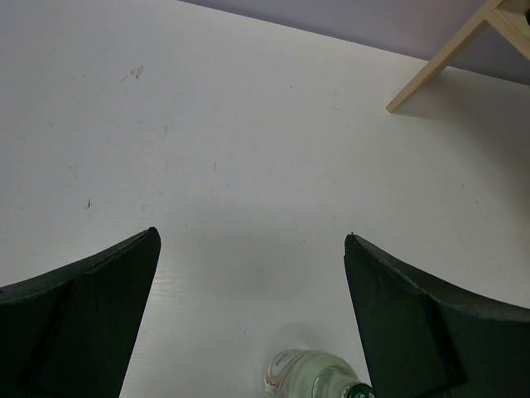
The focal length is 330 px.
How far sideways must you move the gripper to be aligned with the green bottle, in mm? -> right: 37
